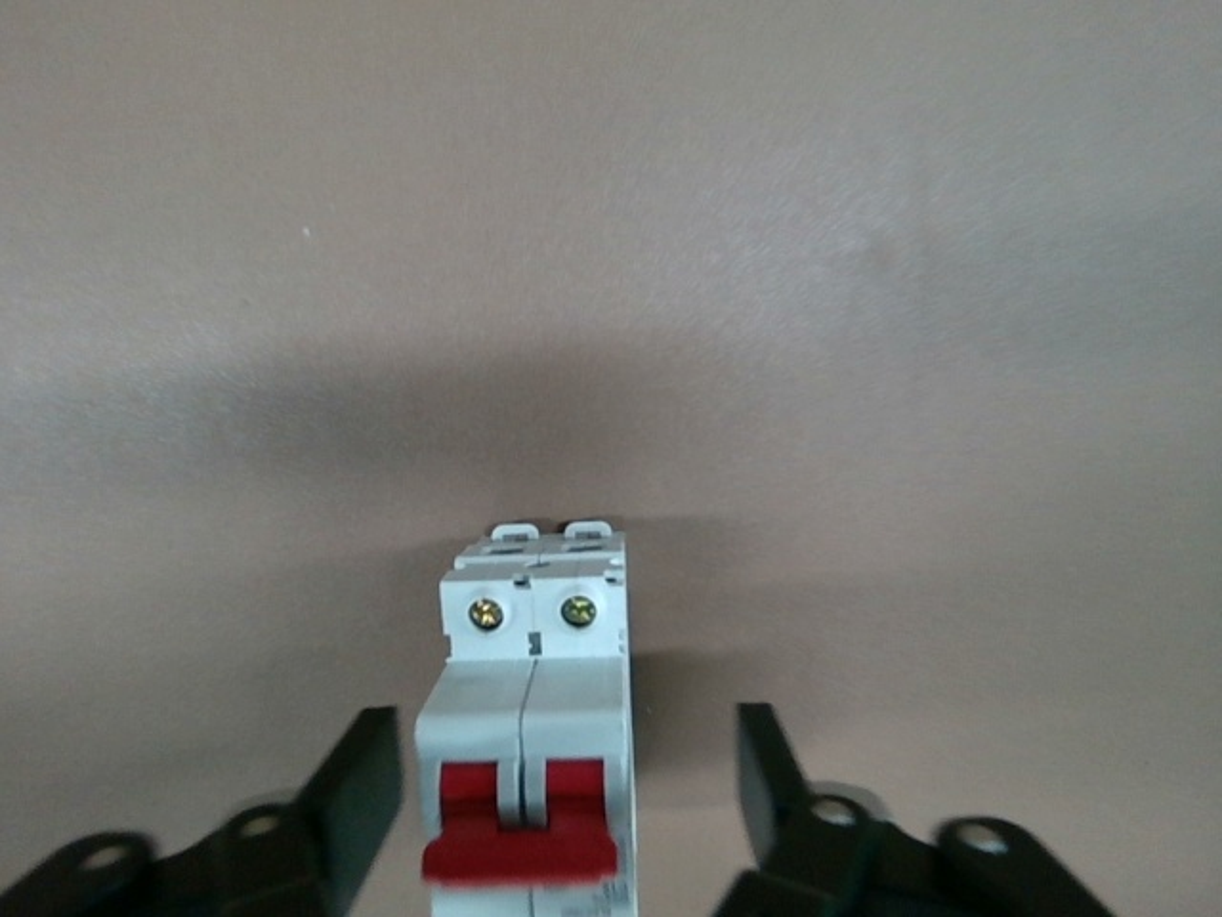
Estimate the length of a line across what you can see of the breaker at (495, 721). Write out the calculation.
Real size ≈ 3.6 cm
Opposite edges: (416, 724), (630, 718)
Size in the image = √((630 - 416)² + (724 - 718)²) = 214 px
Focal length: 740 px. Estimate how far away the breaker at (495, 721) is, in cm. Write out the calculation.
Distance from the camera = focal length × real size / size in the image = 740 × 3.6 / 214 = 12.4 cm
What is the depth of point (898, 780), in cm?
19.2
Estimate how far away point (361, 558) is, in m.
0.18
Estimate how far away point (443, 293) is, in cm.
17.2
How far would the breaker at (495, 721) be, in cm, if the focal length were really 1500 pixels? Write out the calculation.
Distance from the camera = focal length × real size / size in the image = 1500 × 3.6 / 214 = 25.2 cm
